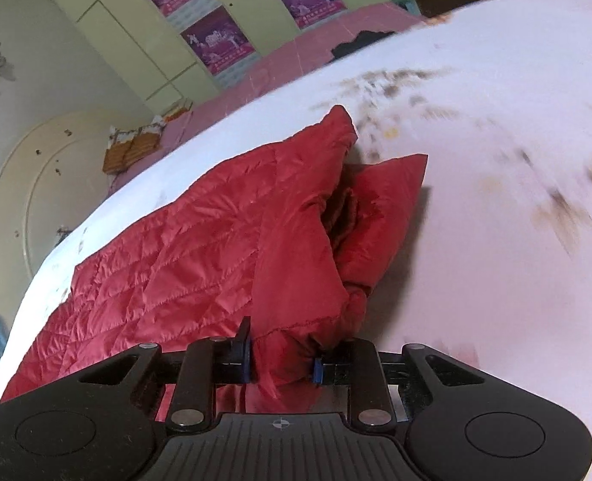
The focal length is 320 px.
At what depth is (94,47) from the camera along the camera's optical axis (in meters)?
1.754

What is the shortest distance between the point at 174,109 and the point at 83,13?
1.172 metres

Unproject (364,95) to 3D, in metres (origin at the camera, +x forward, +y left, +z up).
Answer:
(0.385, -0.093, 0.193)

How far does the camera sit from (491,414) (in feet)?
0.169

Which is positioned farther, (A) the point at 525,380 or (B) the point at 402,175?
(B) the point at 402,175

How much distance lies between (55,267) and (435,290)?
83.0 cm

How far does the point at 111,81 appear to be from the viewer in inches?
73.32

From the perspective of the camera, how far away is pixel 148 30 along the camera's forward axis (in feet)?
5.869

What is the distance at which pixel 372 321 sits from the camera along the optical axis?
0.205m

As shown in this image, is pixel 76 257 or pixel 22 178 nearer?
pixel 76 257

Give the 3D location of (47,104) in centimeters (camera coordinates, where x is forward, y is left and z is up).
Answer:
(131.3, 144.8, 82.3)

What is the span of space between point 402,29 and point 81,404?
1.444m

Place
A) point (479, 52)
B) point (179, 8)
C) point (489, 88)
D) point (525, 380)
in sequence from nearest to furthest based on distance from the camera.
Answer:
point (525, 380), point (489, 88), point (479, 52), point (179, 8)

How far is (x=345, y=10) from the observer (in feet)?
6.021

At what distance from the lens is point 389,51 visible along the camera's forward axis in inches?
17.01

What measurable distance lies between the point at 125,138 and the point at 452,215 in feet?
6.486

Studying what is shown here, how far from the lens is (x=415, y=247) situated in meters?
0.221

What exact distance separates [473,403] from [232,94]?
180.7 centimetres

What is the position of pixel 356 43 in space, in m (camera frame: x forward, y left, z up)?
(0.949, -0.218, 0.694)

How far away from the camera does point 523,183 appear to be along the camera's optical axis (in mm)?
204

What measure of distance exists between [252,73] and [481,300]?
174.4cm

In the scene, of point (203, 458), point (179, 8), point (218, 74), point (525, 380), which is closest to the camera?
point (203, 458)

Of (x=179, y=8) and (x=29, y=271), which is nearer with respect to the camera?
(x=29, y=271)
